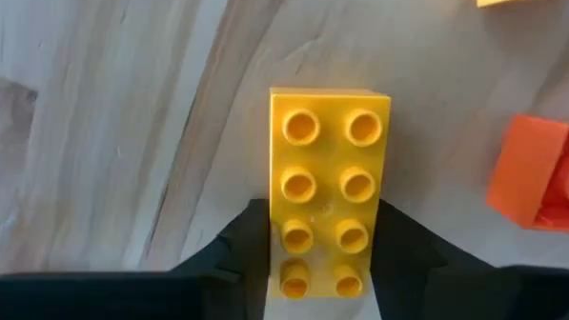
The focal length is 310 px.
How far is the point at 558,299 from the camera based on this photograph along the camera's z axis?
37mm

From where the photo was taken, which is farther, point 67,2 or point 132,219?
point 132,219

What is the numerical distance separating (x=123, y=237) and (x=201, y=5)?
82mm

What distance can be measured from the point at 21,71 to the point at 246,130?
68 mm

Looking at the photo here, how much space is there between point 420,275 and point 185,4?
0.09 m

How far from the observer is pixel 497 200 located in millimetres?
101

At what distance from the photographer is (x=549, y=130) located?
3.39 inches

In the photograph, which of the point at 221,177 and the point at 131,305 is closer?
the point at 131,305

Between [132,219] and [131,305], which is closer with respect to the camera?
[131,305]

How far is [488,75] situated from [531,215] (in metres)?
0.04

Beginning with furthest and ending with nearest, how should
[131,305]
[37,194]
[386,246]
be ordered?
[37,194]
[386,246]
[131,305]

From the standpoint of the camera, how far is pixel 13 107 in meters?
0.09

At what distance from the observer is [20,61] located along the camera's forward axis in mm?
90

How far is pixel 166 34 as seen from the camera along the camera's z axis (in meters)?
0.09

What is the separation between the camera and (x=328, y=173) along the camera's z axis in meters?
0.09

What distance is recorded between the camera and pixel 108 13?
0.09 metres

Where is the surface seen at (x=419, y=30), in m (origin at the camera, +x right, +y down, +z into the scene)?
(0.041, -0.039, 0.092)

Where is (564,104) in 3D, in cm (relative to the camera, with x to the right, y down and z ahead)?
(9.5, -1.9, 10.1)

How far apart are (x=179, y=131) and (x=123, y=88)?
2.1 centimetres

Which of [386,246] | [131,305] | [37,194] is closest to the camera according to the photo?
[131,305]

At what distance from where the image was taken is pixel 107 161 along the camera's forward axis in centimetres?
10.0

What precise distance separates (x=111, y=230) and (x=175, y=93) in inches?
2.11

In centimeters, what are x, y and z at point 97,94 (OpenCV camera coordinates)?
(-5.7, -2.0, 9.4)
